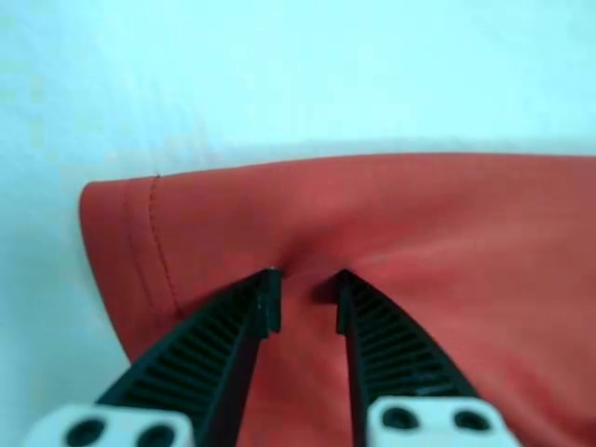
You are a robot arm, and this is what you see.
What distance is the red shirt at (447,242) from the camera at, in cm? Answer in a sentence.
From the viewpoint of this photo, the red shirt at (447,242) is 15.1cm away.
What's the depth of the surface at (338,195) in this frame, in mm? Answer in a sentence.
Relative to the camera, the surface at (338,195) sits at a depth of 137mm.
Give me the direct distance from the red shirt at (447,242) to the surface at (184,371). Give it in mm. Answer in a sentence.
Going straight from the red shirt at (447,242) to the surface at (184,371) covers 101mm.
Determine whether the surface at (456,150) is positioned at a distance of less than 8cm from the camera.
nope
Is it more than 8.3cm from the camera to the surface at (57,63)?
yep
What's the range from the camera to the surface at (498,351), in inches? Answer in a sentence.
The surface at (498,351) sits 6.5in from the camera.
